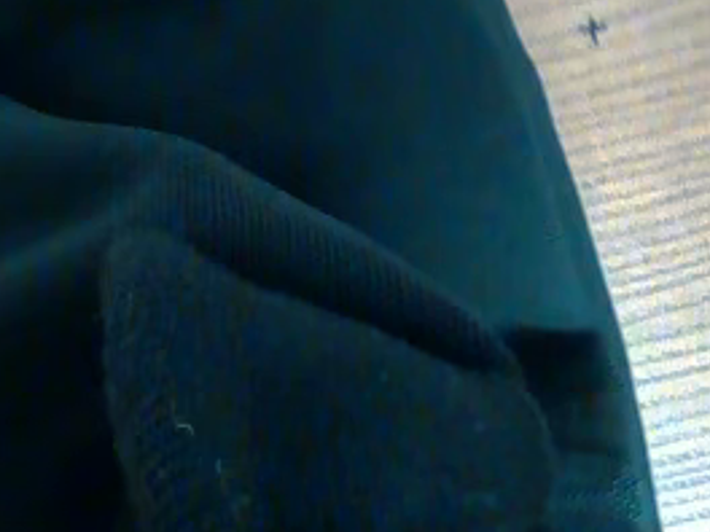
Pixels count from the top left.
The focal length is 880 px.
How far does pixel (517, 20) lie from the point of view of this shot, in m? 0.197
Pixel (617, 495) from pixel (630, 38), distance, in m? 0.101
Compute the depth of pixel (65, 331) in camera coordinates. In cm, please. 16.7
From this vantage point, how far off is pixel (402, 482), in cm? 8.4
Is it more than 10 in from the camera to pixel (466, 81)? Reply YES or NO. NO.
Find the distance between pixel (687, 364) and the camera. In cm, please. 20.7
